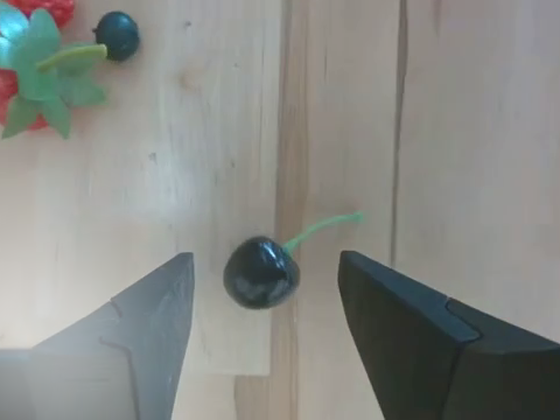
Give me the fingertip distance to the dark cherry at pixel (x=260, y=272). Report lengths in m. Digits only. 0.019
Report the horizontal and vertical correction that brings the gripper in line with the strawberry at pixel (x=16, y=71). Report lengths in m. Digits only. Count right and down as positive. -0.074, -0.055
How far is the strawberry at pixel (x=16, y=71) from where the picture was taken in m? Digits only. 0.107
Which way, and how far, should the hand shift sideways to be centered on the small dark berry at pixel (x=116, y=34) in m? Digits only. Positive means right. -0.051
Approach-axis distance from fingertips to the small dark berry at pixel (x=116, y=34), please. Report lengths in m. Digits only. 0.041
